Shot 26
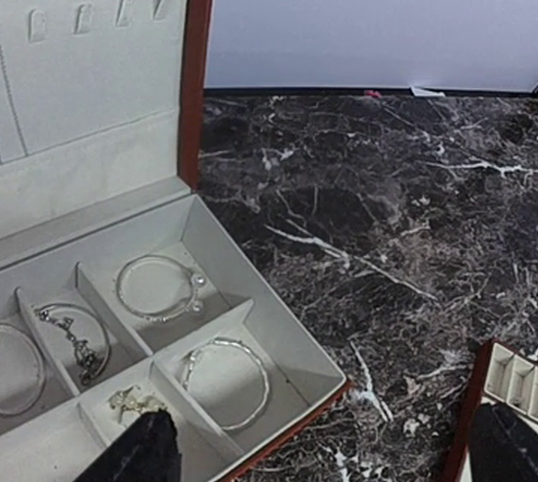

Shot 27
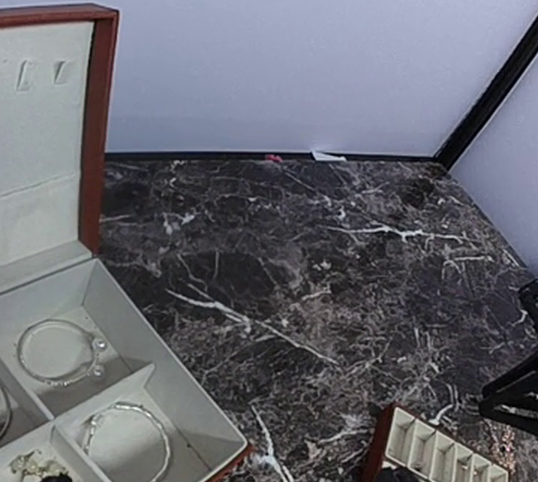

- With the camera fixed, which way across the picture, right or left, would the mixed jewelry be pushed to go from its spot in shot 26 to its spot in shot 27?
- Left.
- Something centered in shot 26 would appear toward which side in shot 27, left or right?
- Left.
